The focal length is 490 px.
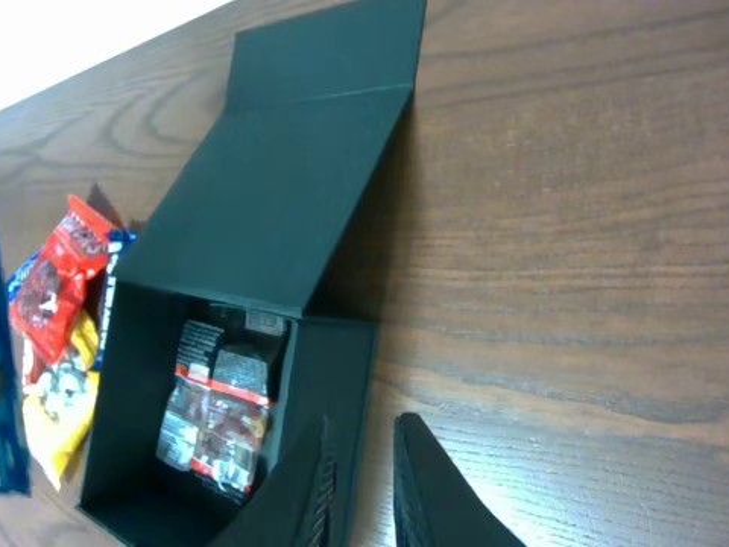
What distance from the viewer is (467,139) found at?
0.31 metres

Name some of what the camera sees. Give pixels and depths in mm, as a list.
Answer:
- box (271, 260): 302 mm

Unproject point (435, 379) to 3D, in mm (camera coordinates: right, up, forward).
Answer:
(44, -65, 307)

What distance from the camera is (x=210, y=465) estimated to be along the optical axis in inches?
15.24

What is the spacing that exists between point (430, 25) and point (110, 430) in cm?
38.8

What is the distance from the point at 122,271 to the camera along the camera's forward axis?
1.229ft

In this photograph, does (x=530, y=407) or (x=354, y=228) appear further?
(x=354, y=228)

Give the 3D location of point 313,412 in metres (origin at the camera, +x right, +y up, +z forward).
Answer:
(-0.030, -0.081, 0.287)

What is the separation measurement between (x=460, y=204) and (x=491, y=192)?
0.067ft

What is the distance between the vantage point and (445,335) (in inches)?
12.07

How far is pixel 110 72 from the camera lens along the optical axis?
0.59 meters

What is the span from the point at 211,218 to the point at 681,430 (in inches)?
12.29

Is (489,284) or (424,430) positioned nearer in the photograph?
(424,430)

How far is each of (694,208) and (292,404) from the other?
0.23 m

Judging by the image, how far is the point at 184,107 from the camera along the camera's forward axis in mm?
492

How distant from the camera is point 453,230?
312 mm

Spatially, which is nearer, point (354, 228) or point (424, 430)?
point (424, 430)

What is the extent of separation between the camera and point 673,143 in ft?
0.82
